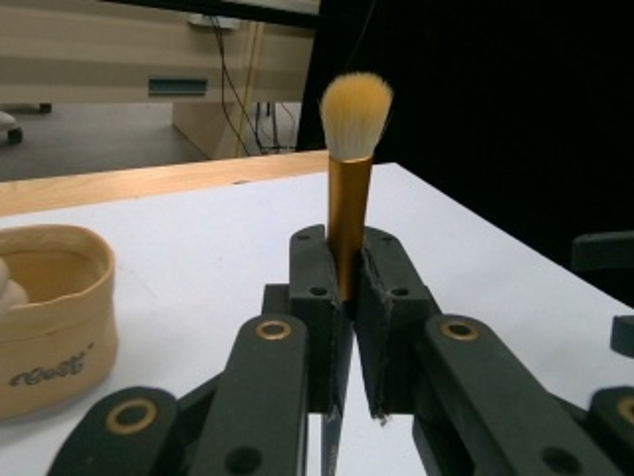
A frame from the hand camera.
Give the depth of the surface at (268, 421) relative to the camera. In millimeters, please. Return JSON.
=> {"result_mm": 53}
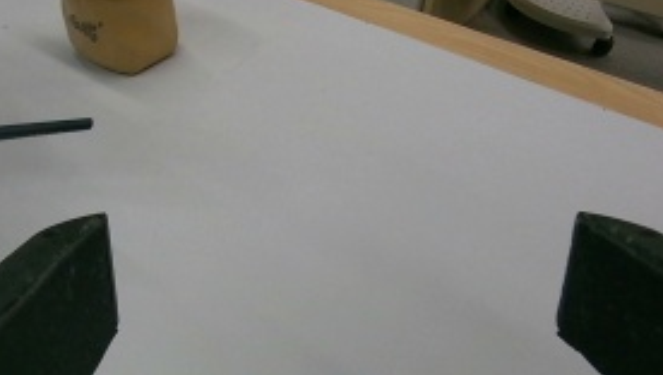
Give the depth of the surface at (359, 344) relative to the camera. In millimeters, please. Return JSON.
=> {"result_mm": 228}
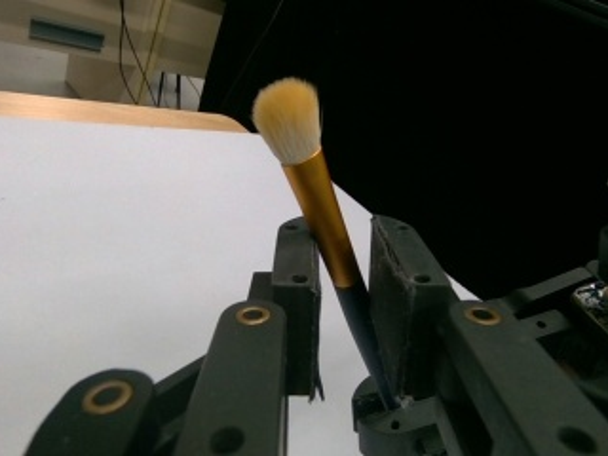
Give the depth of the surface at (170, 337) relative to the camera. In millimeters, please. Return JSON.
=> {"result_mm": 235}
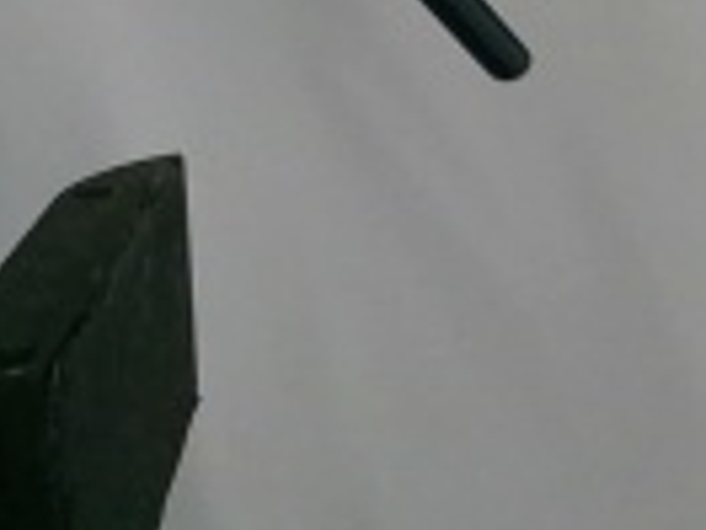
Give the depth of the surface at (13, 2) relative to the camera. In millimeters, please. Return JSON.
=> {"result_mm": 193}
